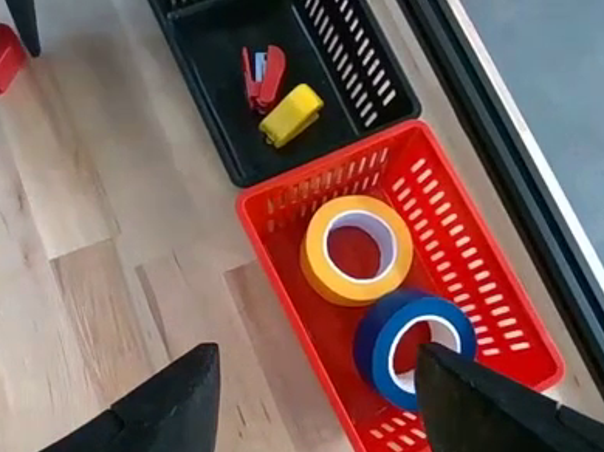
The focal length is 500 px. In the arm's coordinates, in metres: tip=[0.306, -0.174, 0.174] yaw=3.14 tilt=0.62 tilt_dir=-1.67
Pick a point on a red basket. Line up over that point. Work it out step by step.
Red basket: pixel (477, 291)
Going straight down, the gripper lands at: (270, 390)
Gap right in the image ≈ 0.115 m
Gap up in the image ≈ 0.052 m
Image right, in the arm's axes = (cos(yaw), sin(yaw)) = (cos(3.14), sin(3.14)) = (-1.000, 0.002)
Image up, in the arm's axes = (-sin(yaw), cos(yaw)) = (-0.002, -1.000)
Move = gap right × image right + gap up × image up = 0.115 × (-1.000, 0.002) + 0.052 × (-0.002, -1.000) = (-0.115, -0.052) m
Target = tip + move = (0.306, -0.174) + (-0.115, -0.052) = (0.191, -0.226) m
Length of the move = √((-0.115)² + (-0.052)²) = 0.126 m
Lined up already (within 0.02 m)? 0.126 ≥ 0.02, so no
